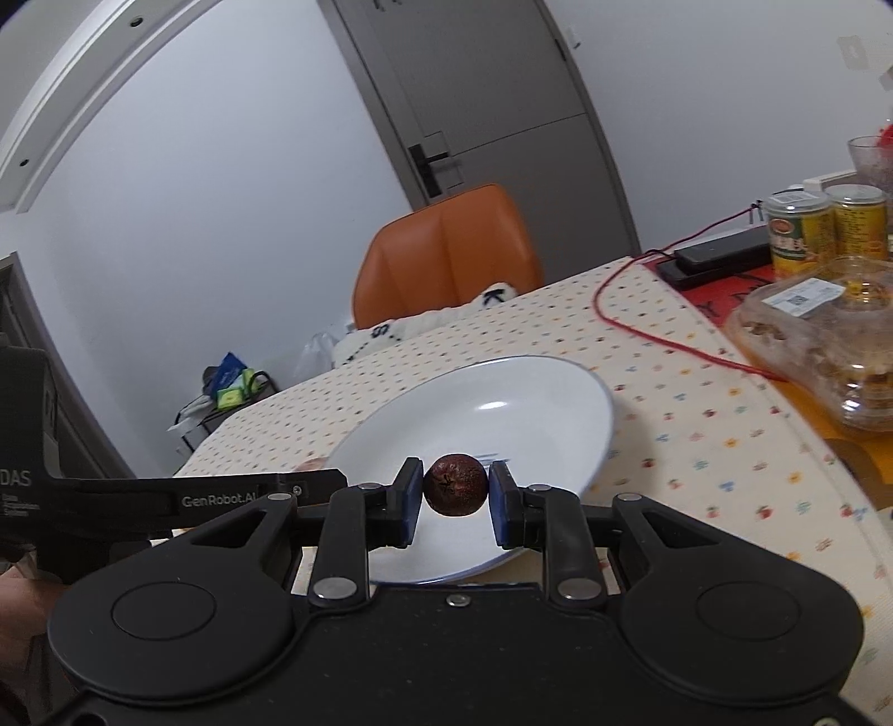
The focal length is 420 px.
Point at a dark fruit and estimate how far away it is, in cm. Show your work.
Position in the image: (454, 487)
Opposite edges: (455, 454), (455, 516)
Span in the image = 516 − 454 = 62 px
Actual span ≈ 2.0 cm
Distance from the camera = focal length × actual span ÷ span in the image = 420 × 2.0 ÷ 62 = 13.5 cm
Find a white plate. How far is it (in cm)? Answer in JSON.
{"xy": [541, 414], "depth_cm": 29.0}
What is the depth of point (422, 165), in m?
1.580
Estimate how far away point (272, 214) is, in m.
1.654
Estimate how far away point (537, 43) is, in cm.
133.2
